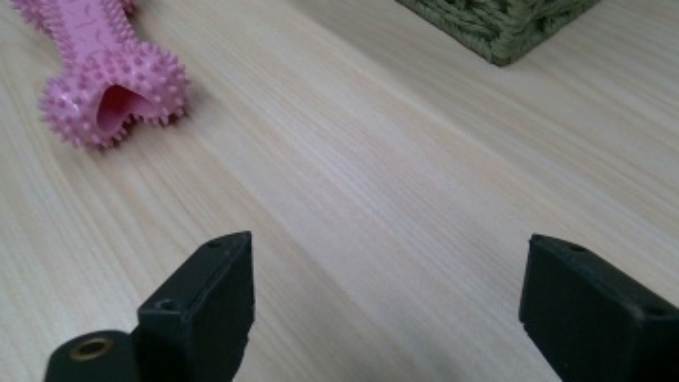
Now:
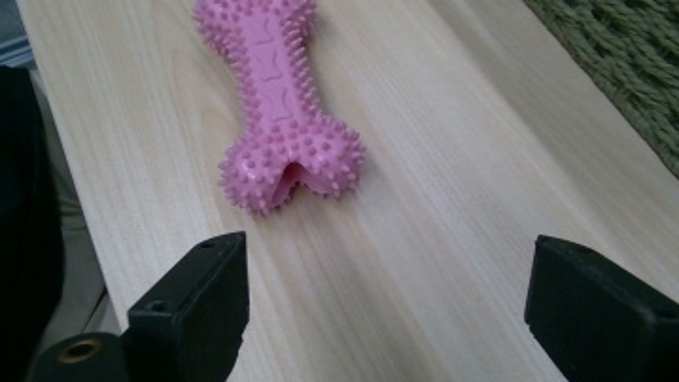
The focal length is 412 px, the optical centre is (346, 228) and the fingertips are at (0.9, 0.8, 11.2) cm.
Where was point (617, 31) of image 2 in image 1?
out of view
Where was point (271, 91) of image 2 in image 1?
[85, 33]
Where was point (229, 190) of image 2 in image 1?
[51, 120]
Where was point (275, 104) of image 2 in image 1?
[89, 42]
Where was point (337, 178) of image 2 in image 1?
[158, 92]
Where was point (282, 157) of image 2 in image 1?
[100, 81]
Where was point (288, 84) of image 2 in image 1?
[102, 26]
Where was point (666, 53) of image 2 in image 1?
out of view
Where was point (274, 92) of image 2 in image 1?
[88, 33]
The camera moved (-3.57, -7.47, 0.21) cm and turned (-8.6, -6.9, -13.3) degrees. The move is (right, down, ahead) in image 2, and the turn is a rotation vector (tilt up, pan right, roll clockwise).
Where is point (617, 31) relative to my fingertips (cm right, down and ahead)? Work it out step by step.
In image 1: out of view, so can't triangulate
Estimated depth ≈ 17.3 cm
Right of the camera ≈ 11.5 cm
Down from the camera ≈ -8.4 cm
From the fingertips = (right, down, depth) − fingertips = (11.5, -8.4, 17.3) − (0.9, 0.8, 11.2) = (10.6, -9.2, 6.1) cm
Is that point where the fingertips would close? no
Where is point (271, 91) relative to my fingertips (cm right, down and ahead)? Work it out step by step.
In image 1: (85, 33)
Lens distortion: small
With the camera's turn undone = (85, 33) rotated by (8.6, 6.9, 13.3) degrees = (188, -86)
Parallax in y = -86 − 91 = -177 px
Pixels from centre = -86 − 228 = -314 px
Depth = (focal length × move down − pixels from centre × move ahead) / parallax = (412 × (-7.47) − (-314) × 0.21) / (-177) = (-3077.64 − (-65.94)) / (-177) = -3011.7 / (-177) = 17.0 cm
Right of the camera = (x − centre x) × depth / focal length = (271 − 346) × 17.0 / 412 = -3.1 cm
Down from the camera = (y − centre y) × depth / focal length = (91 − 228) × 17.0 / 412 = -5.7 cm
From the fingertips = (right, down, depth) − fingertips = (-3.1, -5.7, 17.0) − (0.9, 0.8, 11.2) = (-4.0, -6.5, 5.8) cm
Is that point where the fingertips would close? no
